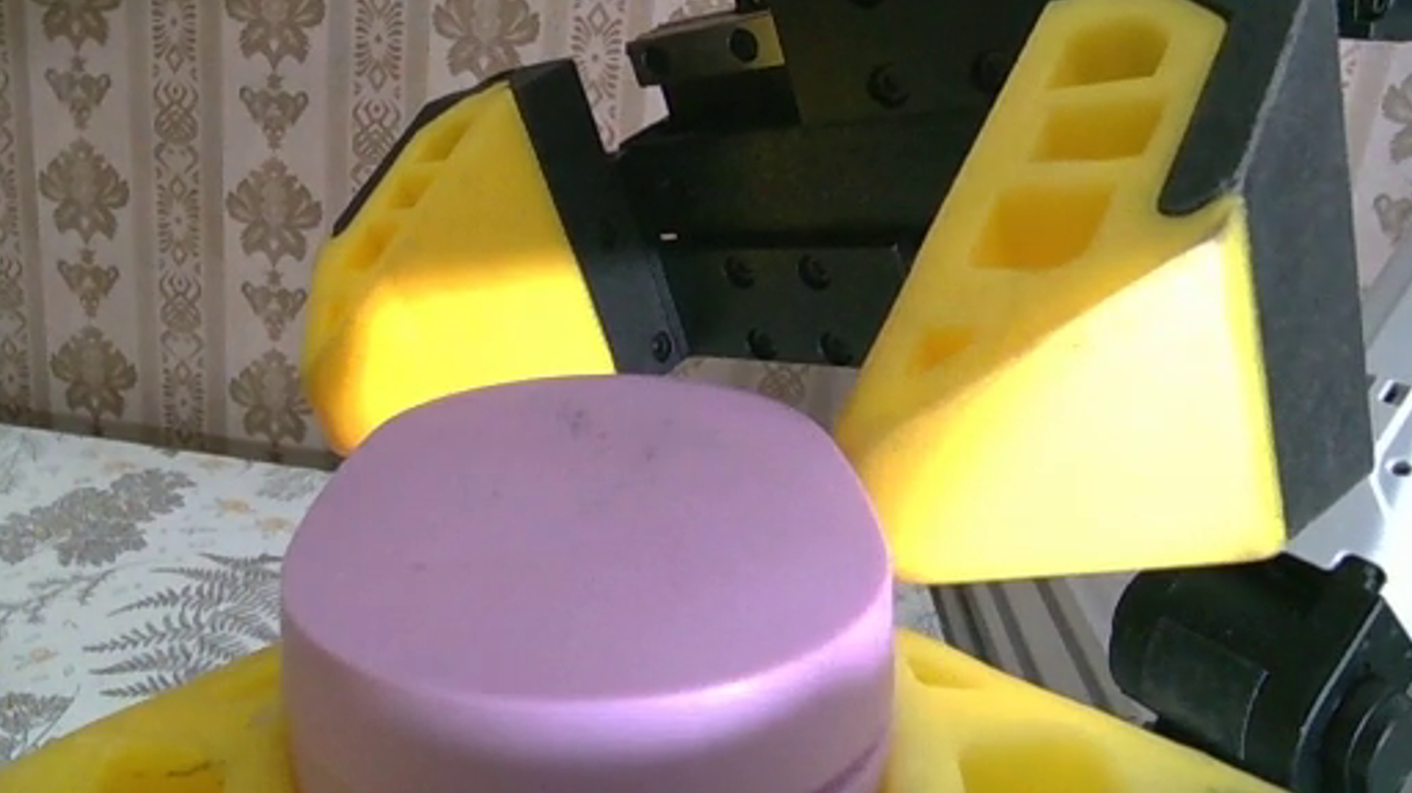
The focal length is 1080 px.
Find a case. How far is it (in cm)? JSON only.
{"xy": [595, 659], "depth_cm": 5.4}
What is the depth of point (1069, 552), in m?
0.090
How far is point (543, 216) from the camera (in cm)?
18.1
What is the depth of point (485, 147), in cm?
17.3
